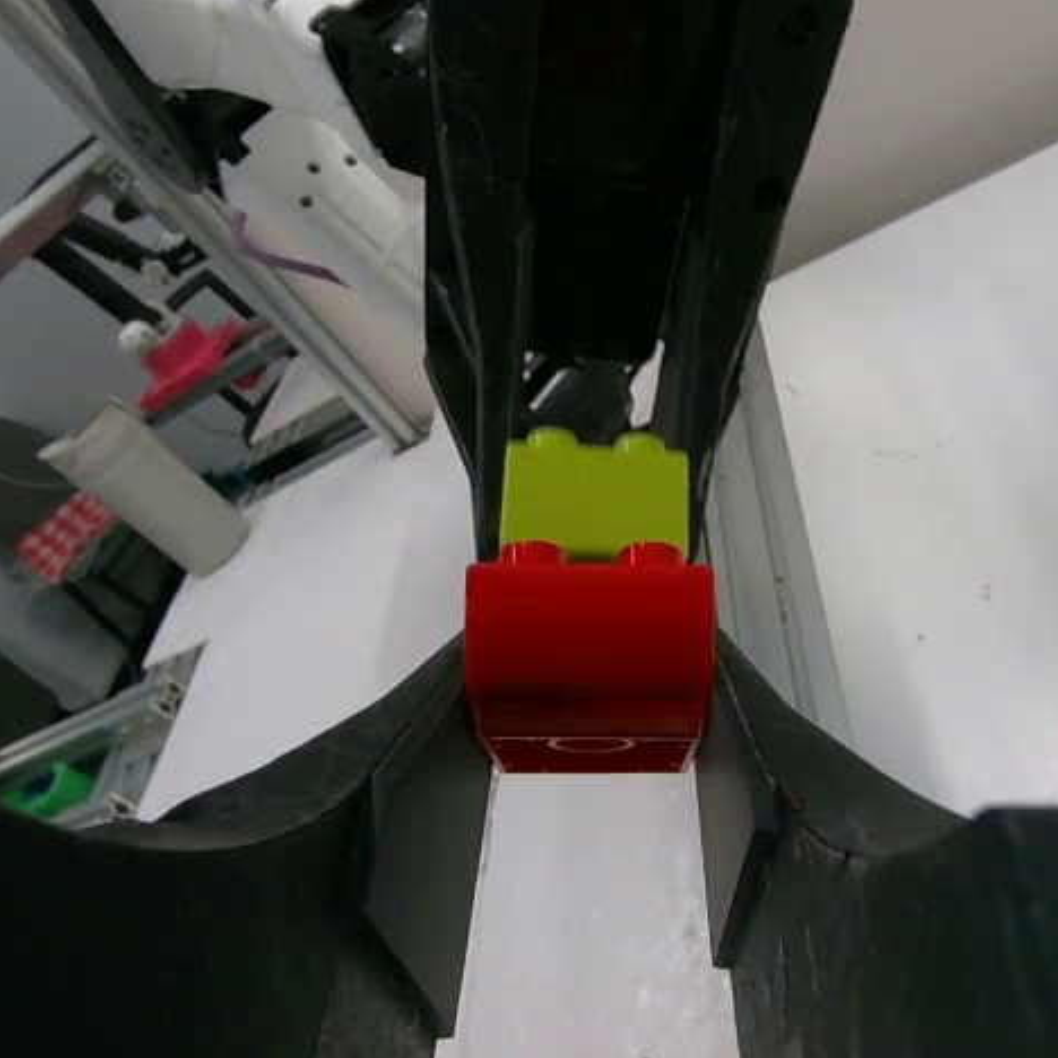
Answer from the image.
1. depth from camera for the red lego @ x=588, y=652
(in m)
0.116 meters.
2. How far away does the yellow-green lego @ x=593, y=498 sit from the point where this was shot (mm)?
It's about 153 millimeters away.
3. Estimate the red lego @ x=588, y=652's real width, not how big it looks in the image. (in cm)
Close to 3.3 centimeters.
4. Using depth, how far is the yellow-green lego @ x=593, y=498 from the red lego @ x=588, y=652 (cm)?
Roughly 4.2 centimeters in a straight line.
